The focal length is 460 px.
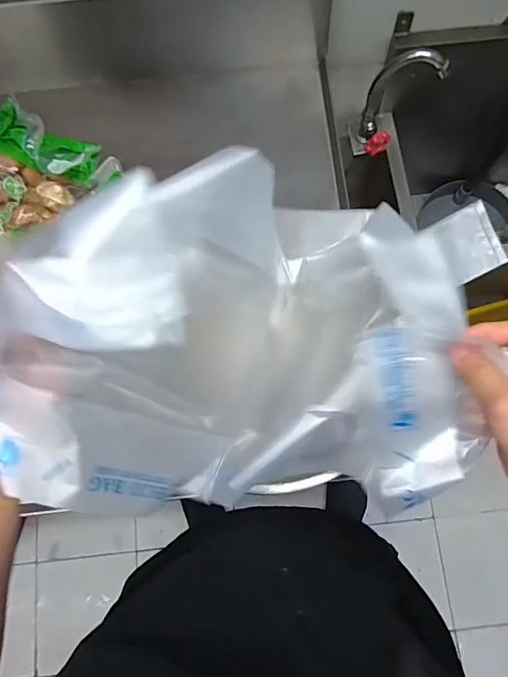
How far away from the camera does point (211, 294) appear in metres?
0.38

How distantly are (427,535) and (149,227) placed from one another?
132.6 cm

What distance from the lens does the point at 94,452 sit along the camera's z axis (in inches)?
13.44

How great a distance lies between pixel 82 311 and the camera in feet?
1.04

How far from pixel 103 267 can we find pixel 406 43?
0.74m

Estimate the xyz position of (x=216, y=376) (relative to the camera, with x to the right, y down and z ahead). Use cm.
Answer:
(-3.2, 3.2, 40.3)

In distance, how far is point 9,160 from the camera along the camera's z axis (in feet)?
1.77

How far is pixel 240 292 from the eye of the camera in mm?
396

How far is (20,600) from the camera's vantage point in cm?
141.2

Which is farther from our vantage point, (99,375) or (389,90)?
(389,90)

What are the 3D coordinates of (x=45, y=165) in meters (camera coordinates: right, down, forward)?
(-0.233, -0.195, 0.532)

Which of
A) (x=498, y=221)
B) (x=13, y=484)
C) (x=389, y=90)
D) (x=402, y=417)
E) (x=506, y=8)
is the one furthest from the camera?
(x=498, y=221)

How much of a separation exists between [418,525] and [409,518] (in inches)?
1.63

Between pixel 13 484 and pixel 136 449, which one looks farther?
pixel 136 449

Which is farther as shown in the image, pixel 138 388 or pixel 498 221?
pixel 498 221

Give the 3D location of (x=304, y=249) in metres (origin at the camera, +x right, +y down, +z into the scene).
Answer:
(0.052, -0.091, 0.463)

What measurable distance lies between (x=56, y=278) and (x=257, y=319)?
168 mm

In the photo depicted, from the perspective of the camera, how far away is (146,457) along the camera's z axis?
37.4 centimetres

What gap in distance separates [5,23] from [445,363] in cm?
96.9

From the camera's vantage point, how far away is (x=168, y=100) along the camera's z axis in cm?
83.0

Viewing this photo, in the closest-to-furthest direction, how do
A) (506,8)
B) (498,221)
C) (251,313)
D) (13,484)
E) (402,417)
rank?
(13,484) → (402,417) → (251,313) → (506,8) → (498,221)

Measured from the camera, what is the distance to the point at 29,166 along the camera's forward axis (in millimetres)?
557

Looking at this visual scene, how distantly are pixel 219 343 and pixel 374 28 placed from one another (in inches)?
27.10
